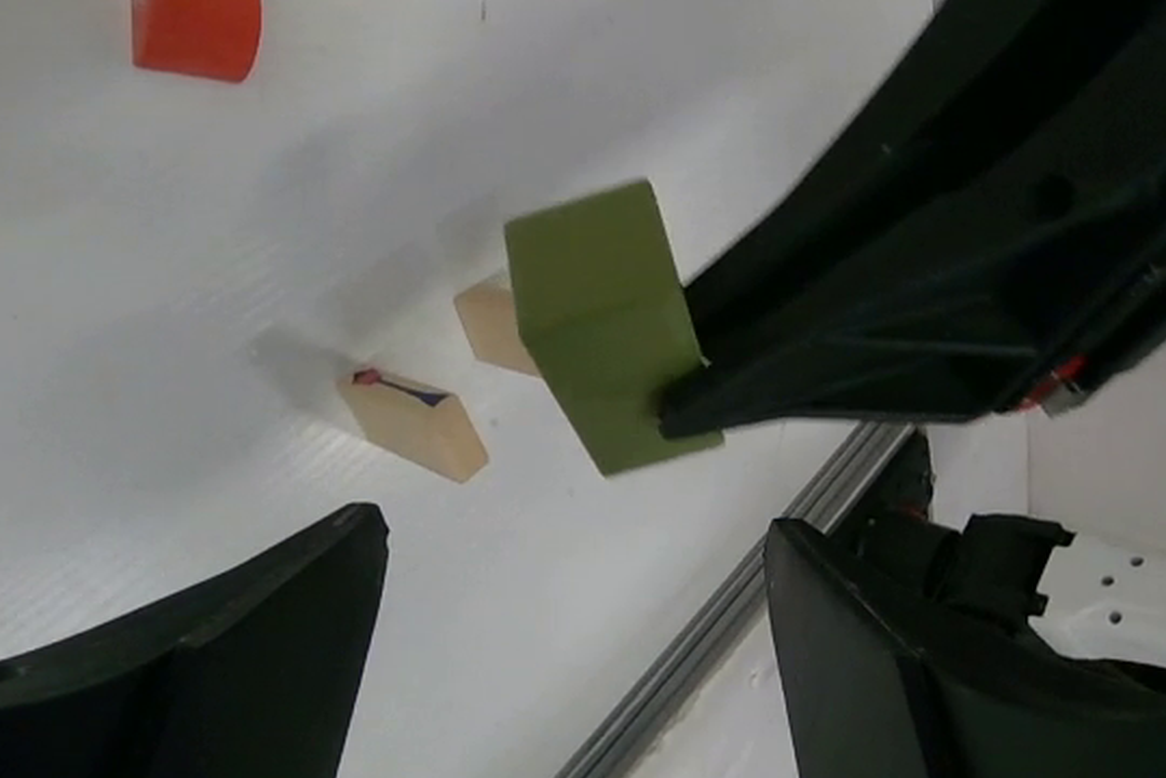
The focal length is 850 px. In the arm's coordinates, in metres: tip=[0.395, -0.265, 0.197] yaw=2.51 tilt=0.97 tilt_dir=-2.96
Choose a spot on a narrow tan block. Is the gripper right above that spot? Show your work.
Narrow tan block: pixel (415, 420)
Where the gripper would land: (193, 389)
Gap right in the picture ~ 0.051 m
Gap up in the picture ~ -0.011 m
Picture right, in the arm's axes = (cos(yaw), sin(yaw)) = (cos(2.51), sin(2.51)) = (-0.807, 0.590)
Picture up, in the arm's axes = (-sin(yaw), cos(yaw)) = (-0.590, -0.807)
Move = gap right * picture right + gap up * picture up = 0.051 * (-0.807, 0.590) + (-0.011) * (-0.590, -0.807) = (-0.035, 0.039) m
New position = tip + move = (0.395, -0.265) + (-0.035, 0.039) = (0.360, -0.226) m
Length of the move = sqrt((-0.035)**2 + 0.039**2) = 0.052 m
Lined up (within 0.02 m)? 0.052 >= 0.02, so no
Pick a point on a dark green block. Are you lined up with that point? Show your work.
Dark green block: pixel (607, 333)
Where the gripper would land: (193, 389)
Gap right in the picture ~ 0.013 m
Gap up in the picture ~ 0.032 m
Picture right, in the arm's axes = (cos(yaw), sin(yaw)) = (cos(2.51), sin(2.51)) = (-0.807, 0.590)
Picture up, in the arm's axes = (-sin(yaw), cos(yaw)) = (-0.590, -0.807)
Move = gap right * picture right + gap up * picture up = 0.013 * (-0.807, 0.590) + 0.032 * (-0.590, -0.807) = (-0.029, -0.018) m
New position = tip + move = (0.395, -0.265) + (-0.029, -0.018) = (0.366, -0.283) m
Length of the move = sqrt((-0.029)**2 + (-0.018)**2) = 0.034 m
Lined up (within 0.02 m)? 0.034 >= 0.02, so no
